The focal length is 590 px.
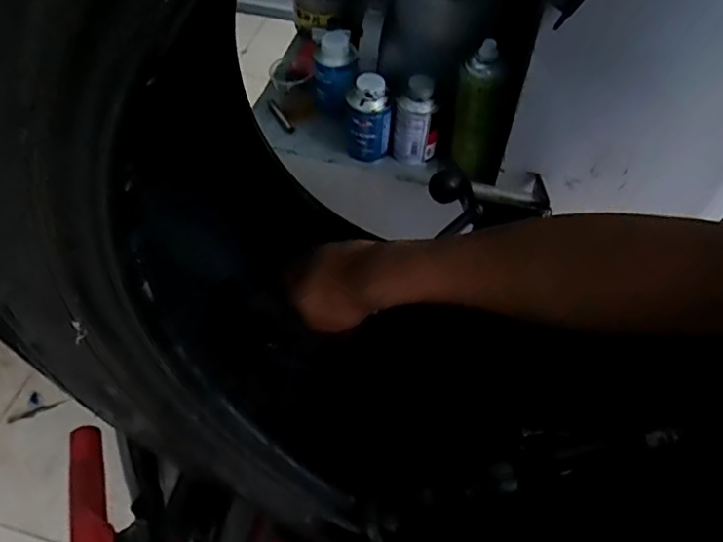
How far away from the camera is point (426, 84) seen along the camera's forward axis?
768mm

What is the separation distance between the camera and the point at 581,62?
667 mm

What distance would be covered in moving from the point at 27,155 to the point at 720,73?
619 mm

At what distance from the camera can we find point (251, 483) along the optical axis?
0.410 metres

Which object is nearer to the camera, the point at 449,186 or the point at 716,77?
the point at 716,77

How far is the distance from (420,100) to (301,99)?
19.5 cm

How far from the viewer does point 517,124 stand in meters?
0.732

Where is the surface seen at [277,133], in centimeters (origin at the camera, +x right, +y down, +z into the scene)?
(-12.6, -20.5, 88.2)

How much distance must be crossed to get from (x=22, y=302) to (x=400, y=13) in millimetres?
660

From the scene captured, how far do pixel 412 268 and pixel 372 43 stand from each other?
1.631ft

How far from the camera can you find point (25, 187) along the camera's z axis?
0.755 ft

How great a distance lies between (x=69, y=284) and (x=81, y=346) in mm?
48

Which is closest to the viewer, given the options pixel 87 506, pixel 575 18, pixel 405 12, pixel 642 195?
pixel 87 506

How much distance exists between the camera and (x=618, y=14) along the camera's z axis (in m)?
0.620

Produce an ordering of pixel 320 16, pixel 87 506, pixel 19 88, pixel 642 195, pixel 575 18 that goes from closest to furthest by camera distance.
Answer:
pixel 19 88
pixel 87 506
pixel 575 18
pixel 642 195
pixel 320 16

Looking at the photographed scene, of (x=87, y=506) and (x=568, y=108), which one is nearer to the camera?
(x=87, y=506)

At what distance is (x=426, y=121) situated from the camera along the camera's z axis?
77.7 cm

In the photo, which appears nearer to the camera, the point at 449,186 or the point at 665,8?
the point at 665,8

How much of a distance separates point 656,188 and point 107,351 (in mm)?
618

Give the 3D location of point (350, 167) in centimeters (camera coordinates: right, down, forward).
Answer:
(-1.6, -14.7, 84.0)

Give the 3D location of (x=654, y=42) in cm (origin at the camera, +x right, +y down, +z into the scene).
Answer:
(30.6, -23.9, 61.8)

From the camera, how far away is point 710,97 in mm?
605

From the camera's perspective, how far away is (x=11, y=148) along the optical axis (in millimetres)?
212
